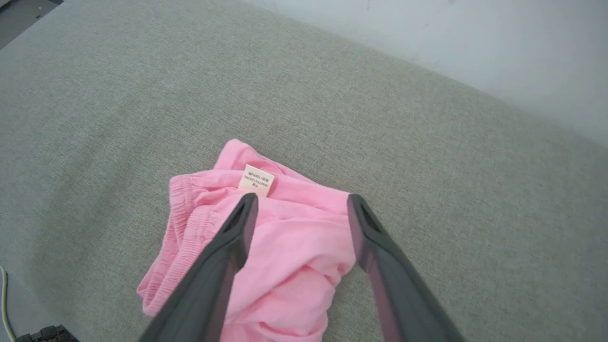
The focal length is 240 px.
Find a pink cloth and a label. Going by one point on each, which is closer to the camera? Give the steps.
Pink cloth: pixel (289, 247), depth ≈ 17.2 cm
Label: pixel (256, 180), depth ≈ 20.4 cm
Depths: 17.2 < 20.4
Closer: pink cloth
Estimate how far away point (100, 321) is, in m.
0.21
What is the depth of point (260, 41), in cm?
33.8
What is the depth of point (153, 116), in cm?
27.0
